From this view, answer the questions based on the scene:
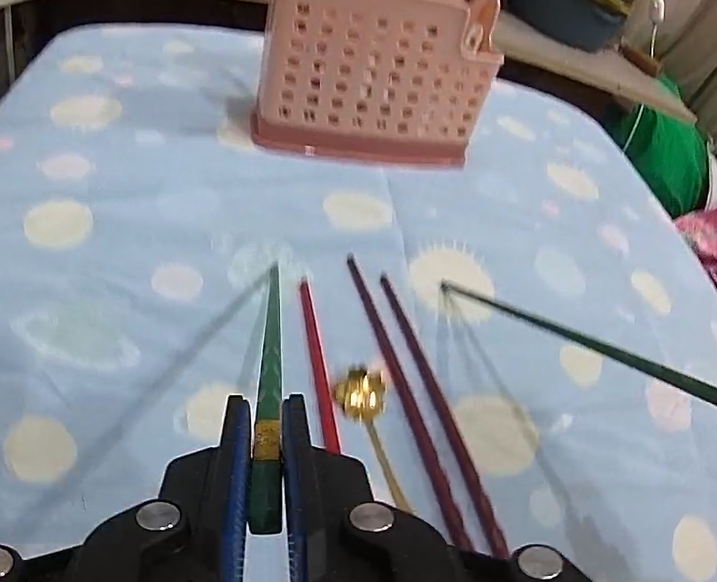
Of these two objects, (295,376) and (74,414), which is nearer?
(74,414)

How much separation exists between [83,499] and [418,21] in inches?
14.17

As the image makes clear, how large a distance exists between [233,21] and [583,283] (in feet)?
1.746

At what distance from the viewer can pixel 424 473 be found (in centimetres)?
26.2

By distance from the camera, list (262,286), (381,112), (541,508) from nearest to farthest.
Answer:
1. (541,508)
2. (262,286)
3. (381,112)

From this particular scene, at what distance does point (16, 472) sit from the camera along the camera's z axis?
0.652ft

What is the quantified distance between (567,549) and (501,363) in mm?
120

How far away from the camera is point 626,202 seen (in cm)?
52.3

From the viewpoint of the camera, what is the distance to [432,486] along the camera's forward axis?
0.258 meters

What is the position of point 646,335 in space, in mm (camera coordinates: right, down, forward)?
(226, 36, 381)

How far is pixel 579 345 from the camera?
0.353m

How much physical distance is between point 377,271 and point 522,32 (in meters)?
0.651

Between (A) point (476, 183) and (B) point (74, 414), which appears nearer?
(B) point (74, 414)

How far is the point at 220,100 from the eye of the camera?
448 millimetres

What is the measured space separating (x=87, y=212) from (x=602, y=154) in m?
0.557

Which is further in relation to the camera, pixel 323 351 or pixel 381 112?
pixel 381 112

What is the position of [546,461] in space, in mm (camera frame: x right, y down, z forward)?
(108, 95, 285)

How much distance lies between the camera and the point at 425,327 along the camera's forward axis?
0.328m

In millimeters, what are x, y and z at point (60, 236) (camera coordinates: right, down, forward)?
(-181, -33, 296)

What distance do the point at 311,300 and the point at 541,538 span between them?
187 mm

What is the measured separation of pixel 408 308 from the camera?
33.5 cm

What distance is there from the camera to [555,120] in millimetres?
624

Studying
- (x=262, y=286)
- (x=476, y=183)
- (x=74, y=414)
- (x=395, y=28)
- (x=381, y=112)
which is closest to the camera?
(x=74, y=414)
